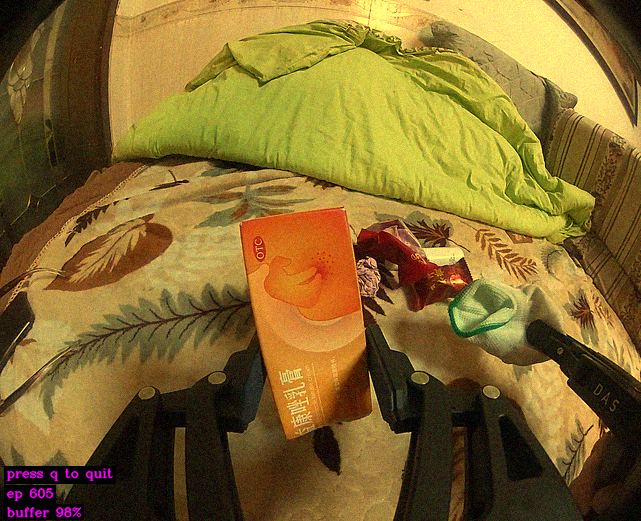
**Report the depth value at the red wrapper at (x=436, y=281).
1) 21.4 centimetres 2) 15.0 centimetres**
1

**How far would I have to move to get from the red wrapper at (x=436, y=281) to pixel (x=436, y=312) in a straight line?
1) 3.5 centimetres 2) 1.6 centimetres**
1

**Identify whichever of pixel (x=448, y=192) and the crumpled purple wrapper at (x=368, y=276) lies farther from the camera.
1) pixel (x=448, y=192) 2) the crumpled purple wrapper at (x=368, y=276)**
1

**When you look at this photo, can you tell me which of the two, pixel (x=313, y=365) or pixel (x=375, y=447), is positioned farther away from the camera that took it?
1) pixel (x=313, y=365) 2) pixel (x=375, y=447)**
2

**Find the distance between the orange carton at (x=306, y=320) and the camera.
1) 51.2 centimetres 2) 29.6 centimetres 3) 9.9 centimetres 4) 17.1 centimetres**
3

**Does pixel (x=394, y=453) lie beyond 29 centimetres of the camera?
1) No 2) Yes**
1

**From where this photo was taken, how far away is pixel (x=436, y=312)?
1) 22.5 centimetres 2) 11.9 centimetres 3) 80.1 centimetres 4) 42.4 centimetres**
1

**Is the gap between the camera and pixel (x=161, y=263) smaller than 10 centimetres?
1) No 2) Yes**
1

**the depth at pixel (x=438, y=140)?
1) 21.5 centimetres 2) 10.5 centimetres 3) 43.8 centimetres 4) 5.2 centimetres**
3

